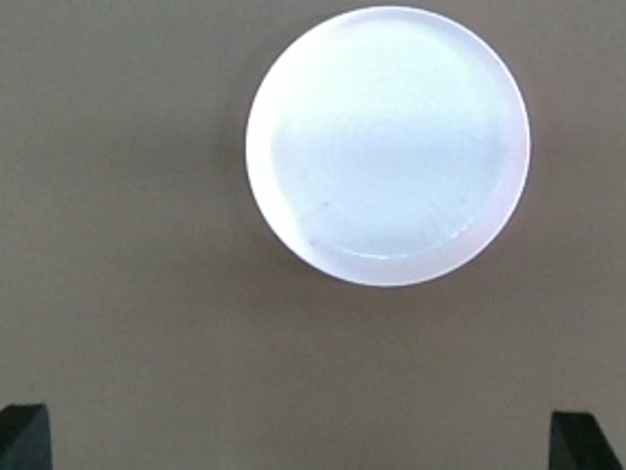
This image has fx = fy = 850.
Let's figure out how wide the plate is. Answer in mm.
184
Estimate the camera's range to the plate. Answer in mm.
567
